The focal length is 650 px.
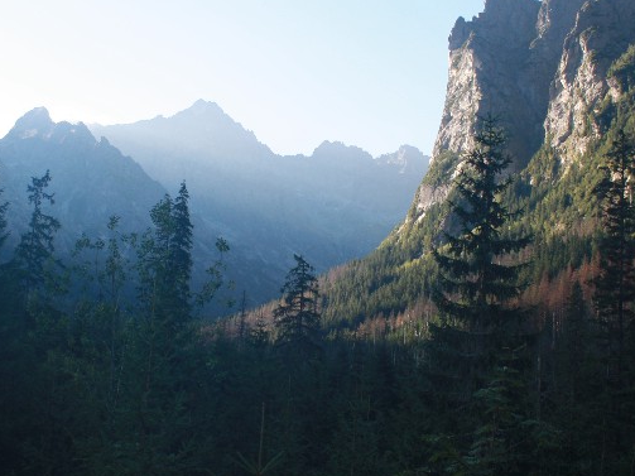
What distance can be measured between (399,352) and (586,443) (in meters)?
54.4

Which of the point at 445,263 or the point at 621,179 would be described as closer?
the point at 445,263

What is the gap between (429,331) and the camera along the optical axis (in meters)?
23.2

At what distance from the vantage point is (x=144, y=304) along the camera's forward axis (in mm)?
26553

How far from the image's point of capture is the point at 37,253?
43.0 metres

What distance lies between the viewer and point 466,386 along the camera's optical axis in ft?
70.4

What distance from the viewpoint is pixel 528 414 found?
47.4ft

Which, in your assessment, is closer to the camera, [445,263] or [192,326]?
[445,263]

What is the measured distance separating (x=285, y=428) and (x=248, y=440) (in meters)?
9.12

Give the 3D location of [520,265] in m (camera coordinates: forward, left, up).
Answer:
(23.37, -7.11, -0.96)

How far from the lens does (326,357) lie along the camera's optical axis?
58.4 meters

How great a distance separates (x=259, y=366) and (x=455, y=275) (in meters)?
22.1

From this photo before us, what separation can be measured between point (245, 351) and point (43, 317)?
27.2 metres

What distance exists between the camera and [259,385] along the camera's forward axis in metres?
37.8

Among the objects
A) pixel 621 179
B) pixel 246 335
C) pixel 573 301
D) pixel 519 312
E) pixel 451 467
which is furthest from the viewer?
pixel 246 335

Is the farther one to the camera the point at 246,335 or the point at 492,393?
the point at 246,335

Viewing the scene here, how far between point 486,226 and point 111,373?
50.1 feet

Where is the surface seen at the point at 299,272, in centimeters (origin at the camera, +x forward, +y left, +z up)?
(5642, 165, -294)

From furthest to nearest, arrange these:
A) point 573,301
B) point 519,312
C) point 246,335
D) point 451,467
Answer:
point 246,335
point 573,301
point 519,312
point 451,467

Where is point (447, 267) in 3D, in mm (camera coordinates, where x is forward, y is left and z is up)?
(22537, -4402, -981)

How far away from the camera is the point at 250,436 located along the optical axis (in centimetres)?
3295

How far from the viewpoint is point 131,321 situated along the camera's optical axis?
24.7 m

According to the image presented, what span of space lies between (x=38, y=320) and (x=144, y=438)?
1907 cm
